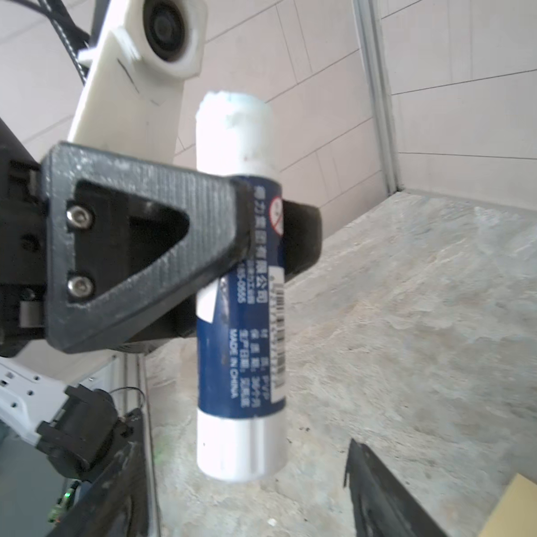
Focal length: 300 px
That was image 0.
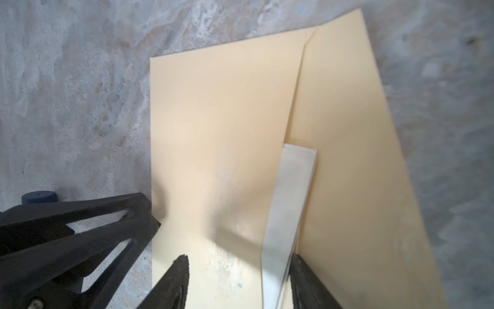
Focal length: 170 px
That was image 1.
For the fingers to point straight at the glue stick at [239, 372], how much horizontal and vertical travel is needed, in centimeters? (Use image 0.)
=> 0.0 centimeters to the left, 3.6 centimeters up.
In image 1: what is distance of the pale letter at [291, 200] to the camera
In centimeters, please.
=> 9.3 centimeters.
